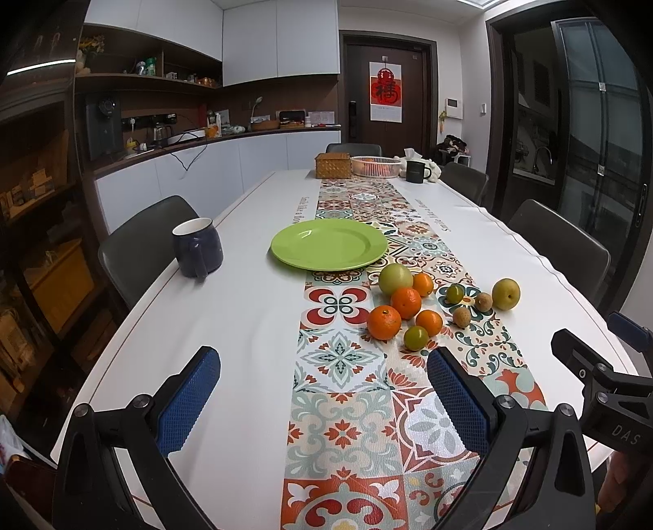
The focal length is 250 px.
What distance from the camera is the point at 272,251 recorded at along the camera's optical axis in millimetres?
438

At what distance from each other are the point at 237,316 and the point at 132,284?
0.260 m

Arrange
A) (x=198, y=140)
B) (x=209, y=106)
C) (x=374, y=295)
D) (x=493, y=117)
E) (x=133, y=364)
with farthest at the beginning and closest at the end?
1. (x=209, y=106)
2. (x=493, y=117)
3. (x=198, y=140)
4. (x=374, y=295)
5. (x=133, y=364)

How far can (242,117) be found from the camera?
203.4 centimetres

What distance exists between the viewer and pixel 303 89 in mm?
1915

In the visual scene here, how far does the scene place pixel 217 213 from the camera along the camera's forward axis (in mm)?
1599

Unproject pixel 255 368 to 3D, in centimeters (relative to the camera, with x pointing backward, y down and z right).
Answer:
(-25.0, 11.2, -7.8)

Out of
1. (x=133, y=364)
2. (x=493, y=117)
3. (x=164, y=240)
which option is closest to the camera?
(x=133, y=364)

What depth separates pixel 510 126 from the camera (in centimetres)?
140.4

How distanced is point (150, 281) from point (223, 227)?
0.793 ft

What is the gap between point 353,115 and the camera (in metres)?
2.203

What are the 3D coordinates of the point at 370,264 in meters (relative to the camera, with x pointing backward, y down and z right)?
(-0.434, -0.002, 0.077)

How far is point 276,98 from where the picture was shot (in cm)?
195.2

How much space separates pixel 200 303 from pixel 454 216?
26.89 inches

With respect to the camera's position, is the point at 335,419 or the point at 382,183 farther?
the point at 382,183

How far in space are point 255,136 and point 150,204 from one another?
4.234 ft

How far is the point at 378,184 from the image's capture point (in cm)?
96.8

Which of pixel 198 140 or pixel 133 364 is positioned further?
pixel 198 140

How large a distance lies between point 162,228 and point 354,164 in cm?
90.2

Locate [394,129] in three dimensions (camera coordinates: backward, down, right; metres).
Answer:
(-2.255, -1.403, 0.701)

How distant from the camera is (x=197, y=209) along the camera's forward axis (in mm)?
1345

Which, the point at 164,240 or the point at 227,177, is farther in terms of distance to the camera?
the point at 227,177

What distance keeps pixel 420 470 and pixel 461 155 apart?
2415mm
